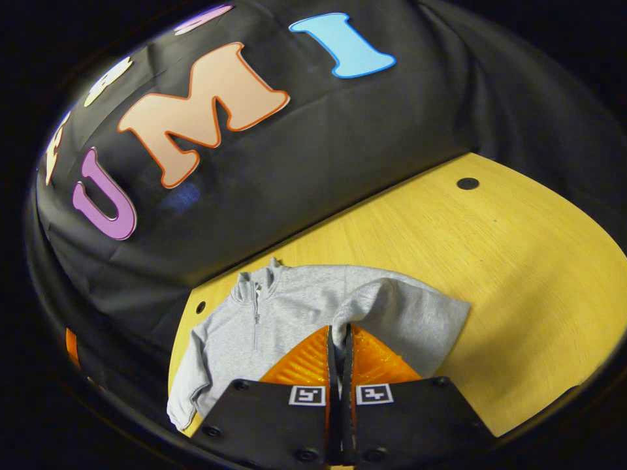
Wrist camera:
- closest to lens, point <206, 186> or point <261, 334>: point <261, 334>
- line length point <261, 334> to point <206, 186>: 16.2 inches
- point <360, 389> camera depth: 2.4 inches
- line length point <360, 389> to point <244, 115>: 20.9 inches
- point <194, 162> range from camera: 16.7 inches
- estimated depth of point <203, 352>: 16.1 inches
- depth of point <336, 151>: 18.3 inches
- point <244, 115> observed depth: 15.2 inches
